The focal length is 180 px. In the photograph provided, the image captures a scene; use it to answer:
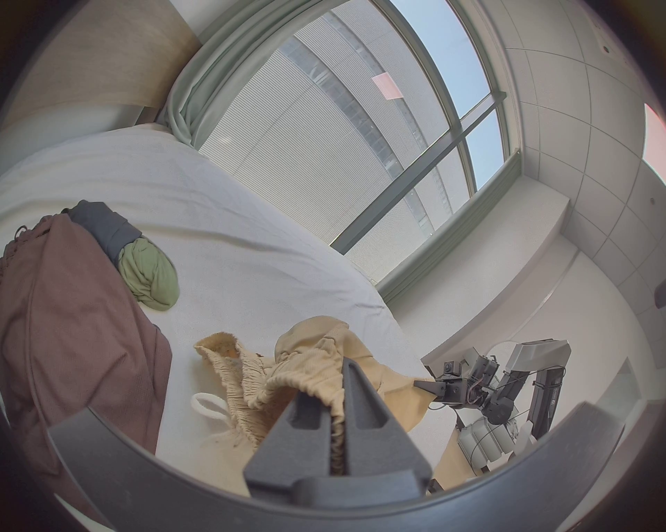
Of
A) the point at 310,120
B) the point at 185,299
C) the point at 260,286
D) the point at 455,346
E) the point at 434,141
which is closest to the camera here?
the point at 185,299

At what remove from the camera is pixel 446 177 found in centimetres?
147.2

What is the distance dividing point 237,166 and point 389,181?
47.09 inches

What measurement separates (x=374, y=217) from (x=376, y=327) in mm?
929

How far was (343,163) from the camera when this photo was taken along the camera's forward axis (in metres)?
1.22

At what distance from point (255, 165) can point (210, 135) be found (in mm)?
343

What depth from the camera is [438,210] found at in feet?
5.55

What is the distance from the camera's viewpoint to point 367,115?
1025 millimetres

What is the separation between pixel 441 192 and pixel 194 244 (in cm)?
199.5

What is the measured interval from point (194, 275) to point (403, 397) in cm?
45.4

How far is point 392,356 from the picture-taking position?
2.514ft

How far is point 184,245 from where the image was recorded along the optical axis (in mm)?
338

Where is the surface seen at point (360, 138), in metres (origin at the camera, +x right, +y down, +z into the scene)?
(0.199, -0.928, 1.124)

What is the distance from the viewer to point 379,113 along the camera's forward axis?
3.378ft

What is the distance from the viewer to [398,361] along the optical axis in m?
0.76

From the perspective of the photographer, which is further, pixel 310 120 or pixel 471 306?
pixel 471 306

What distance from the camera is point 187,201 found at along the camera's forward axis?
1.425 feet

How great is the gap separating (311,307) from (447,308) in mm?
1819

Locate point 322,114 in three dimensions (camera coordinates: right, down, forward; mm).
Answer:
(-68, -976, 941)

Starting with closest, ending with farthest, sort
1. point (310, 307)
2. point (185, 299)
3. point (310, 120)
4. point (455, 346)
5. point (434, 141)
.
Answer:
point (185, 299)
point (310, 307)
point (310, 120)
point (434, 141)
point (455, 346)

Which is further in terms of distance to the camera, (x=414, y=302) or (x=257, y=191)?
(x=414, y=302)

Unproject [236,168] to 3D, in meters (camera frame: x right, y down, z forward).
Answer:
(-0.615, -0.626, 0.976)

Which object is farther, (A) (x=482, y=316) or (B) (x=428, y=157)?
(A) (x=482, y=316)
